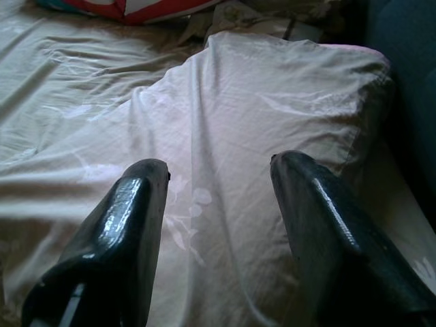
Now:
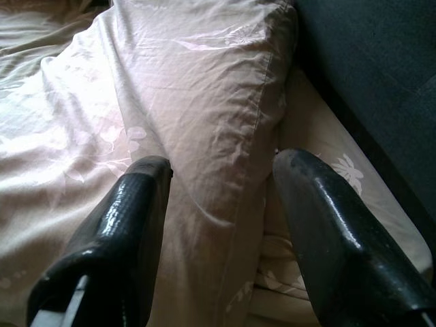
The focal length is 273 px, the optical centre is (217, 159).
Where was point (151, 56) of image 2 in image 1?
[233, 106]
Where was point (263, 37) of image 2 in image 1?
[354, 111]
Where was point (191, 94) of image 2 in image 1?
[264, 159]
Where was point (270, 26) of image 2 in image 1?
[363, 98]
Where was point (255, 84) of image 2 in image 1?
[335, 163]
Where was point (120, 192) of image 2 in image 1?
on the gripper
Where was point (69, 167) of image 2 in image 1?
hidden
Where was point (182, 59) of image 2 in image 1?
[262, 117]
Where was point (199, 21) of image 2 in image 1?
[288, 79]
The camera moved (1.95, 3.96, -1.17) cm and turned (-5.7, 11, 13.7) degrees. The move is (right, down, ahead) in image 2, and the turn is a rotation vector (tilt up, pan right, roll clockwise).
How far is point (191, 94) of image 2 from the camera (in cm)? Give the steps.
Same point in image 1: (264, 159)
Lens distortion: small
With the camera's turn undone = (264, 159) rotated by (5.7, -11, -13.7) degrees = (207, 127)
Parallax in y = 127 − 94 = 33 px
Pixels from centre = 127 − 159 = -32 px
Depth = (focal length × move down − pixels from centre × move ahead) ÷ parallax = (273 × 3.96 − (-32) × (-1.17)) ÷ 33 = (1081.08 − 37.44) ÷ 33 = 1043.64 ÷ 33 = 31.6 cm
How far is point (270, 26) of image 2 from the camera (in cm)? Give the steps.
Same point in image 1: (363, 98)
Lens distortion: small
With the camera's turn undone = (363, 98) rotated by (5.7, -11, -13.7) degrees = (285, 49)
Parallax in y = 49 − 26 = 23 px
Pixels from centre = 49 − 159 = -110 px
Depth = (focal length × move down − pixels from centre × move ahead) ÷ parallax = (273 × 3.96 − (-110) × (-1.17)) ÷ 23 = (1081.08 − 128.7) ÷ 23 = 952.38 ÷ 23 = 41.4 cm
